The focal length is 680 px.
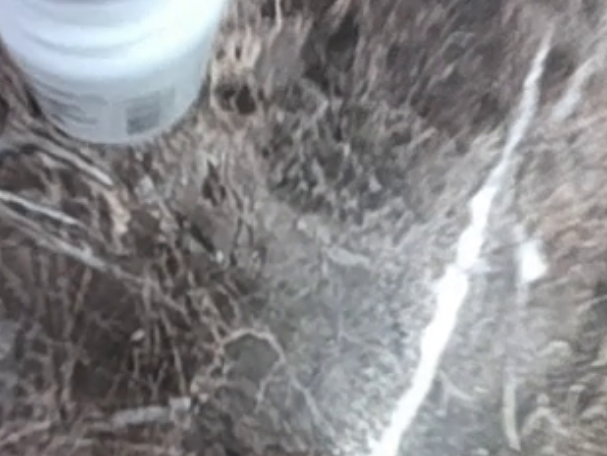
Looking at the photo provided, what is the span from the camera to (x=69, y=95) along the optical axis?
0.275ft

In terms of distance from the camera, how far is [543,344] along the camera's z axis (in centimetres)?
12.9

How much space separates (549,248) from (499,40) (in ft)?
0.143

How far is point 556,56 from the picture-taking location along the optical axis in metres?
0.135

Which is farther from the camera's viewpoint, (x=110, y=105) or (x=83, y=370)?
(x=83, y=370)

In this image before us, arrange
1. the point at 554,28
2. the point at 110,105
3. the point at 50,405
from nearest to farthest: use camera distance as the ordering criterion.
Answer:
1. the point at 110,105
2. the point at 50,405
3. the point at 554,28

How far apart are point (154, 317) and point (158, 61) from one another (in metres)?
0.051

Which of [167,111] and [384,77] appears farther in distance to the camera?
[384,77]

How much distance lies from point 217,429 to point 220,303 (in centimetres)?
2.2

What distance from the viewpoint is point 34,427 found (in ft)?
0.352

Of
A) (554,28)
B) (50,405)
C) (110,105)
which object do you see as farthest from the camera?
(554,28)

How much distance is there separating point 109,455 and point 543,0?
0.126 m

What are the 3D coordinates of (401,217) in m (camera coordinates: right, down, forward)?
(0.018, -0.002, 0.124)

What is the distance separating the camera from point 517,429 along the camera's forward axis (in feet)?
0.417

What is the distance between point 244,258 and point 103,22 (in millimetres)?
58

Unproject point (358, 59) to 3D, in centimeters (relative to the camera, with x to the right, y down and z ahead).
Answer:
(1.0, -3.2, 12.5)

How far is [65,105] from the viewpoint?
0.090 metres

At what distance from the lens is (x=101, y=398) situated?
0.362ft

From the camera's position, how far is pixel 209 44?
8.8 cm

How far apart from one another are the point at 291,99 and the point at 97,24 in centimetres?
5.8

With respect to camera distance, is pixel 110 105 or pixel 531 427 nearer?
pixel 110 105

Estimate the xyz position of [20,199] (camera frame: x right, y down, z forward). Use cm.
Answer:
(-4.9, -0.5, 11.0)

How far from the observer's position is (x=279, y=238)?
119 millimetres
